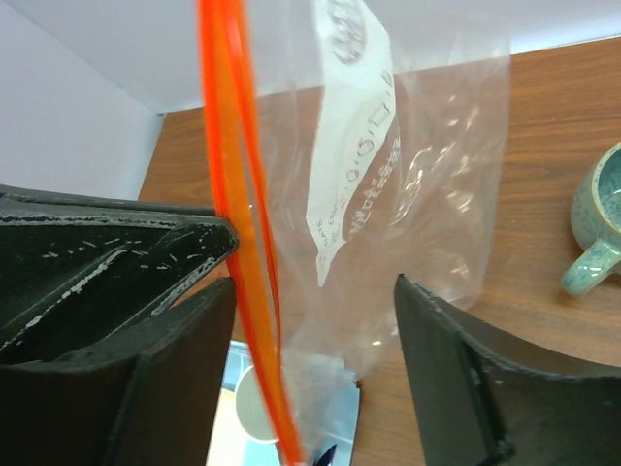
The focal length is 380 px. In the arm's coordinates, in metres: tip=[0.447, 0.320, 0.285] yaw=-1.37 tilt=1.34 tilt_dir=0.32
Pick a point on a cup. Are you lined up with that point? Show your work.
Cup: pixel (596, 206)
Where the gripper would land, going straight down: (445, 360)
Gap right in the picture ≈ 0.134 m
Gap up in the picture ≈ 0.088 m
Picture right, in the arm's axes = (cos(yaw), sin(yaw)) = (cos(-1.37), sin(-1.37)) = (0.199, -0.980)
Picture up, in the arm's axes = (-sin(yaw), cos(yaw)) = (0.980, 0.199)
Move = gap right × picture right + gap up × picture up = 0.134 × (0.199, -0.980) + 0.088 × (0.980, 0.199) = (0.113, -0.114) m
Goal = tip + move = (0.447, 0.320) + (0.113, -0.114) = (0.560, 0.206) m
Length of the move = √(0.113² + (-0.114)²) = 0.161 m
Lined up (within 0.02 m)? 0.161 ≥ 0.02, so no
